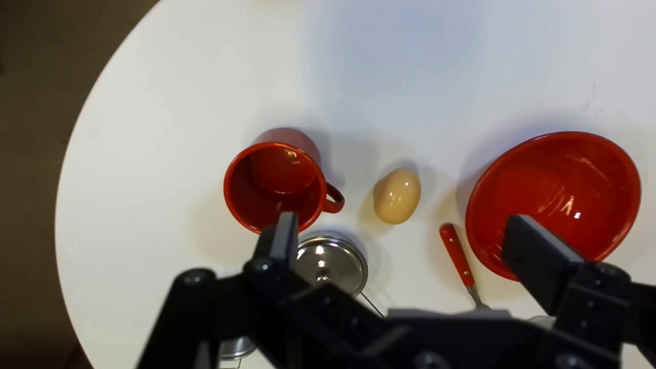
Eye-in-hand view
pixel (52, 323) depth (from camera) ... 63 in.
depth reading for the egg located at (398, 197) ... 15 in.
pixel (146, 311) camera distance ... 19 in.
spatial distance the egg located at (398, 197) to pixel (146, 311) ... 14 in.
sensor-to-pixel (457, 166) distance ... 16 in.
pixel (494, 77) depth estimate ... 15 in.
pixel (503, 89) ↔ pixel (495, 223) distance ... 6 in.
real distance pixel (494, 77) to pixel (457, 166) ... 4 in.
